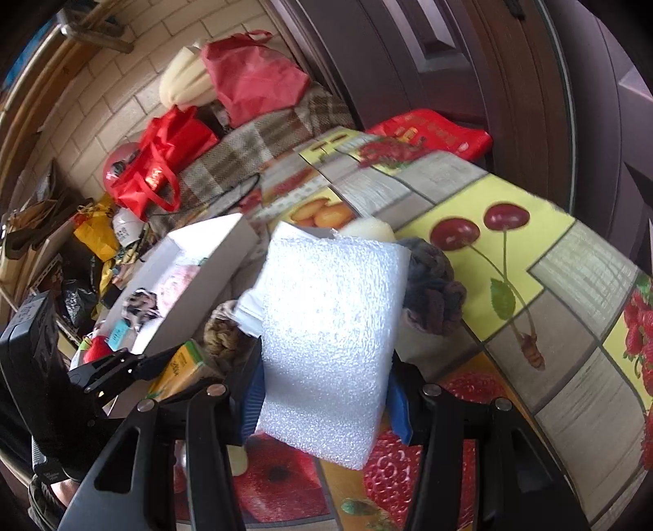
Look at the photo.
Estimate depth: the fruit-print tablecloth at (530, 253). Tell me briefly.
It's 11.9 cm away.
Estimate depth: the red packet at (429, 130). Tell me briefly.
It's 50.6 cm away.
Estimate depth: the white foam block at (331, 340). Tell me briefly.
It's 7.9 cm away.
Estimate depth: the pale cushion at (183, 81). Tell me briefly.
It's 50.5 cm away.
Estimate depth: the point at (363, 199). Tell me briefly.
It's 24.8 cm away.
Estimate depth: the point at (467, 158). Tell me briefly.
It's 40.9 cm away.
